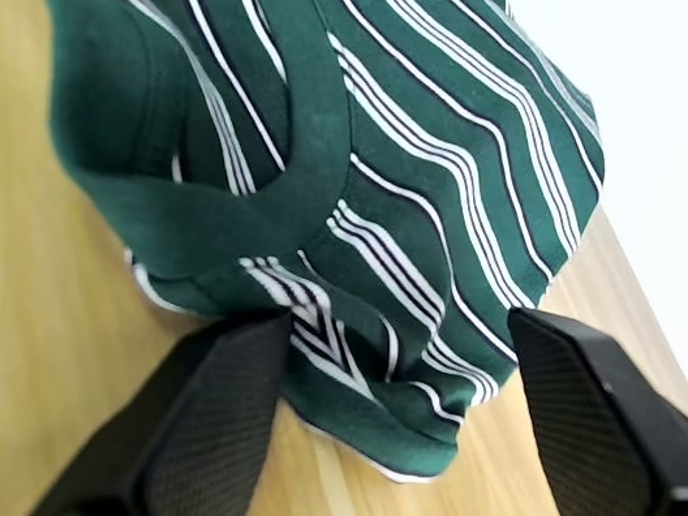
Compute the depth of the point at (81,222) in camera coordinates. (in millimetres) It's about 89 millimetres away.
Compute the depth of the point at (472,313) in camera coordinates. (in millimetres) It's about 140 millimetres away.
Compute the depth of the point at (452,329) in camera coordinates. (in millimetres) It's about 136 millimetres away.
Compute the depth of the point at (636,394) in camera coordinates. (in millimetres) It's about 57 millimetres away.
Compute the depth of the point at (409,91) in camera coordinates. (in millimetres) It's about 146 millimetres away.
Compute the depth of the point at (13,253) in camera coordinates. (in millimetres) It's about 82 millimetres away.
